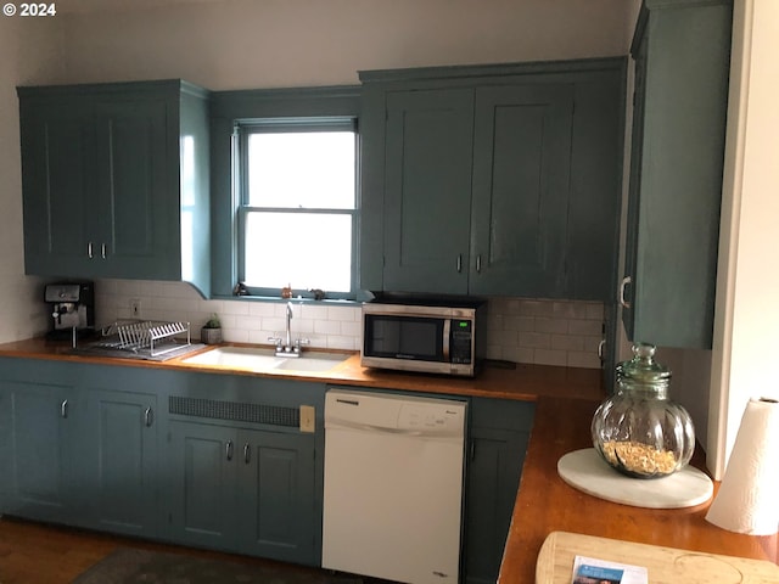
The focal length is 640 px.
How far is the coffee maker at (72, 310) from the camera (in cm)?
369.9
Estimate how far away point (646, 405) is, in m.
1.74
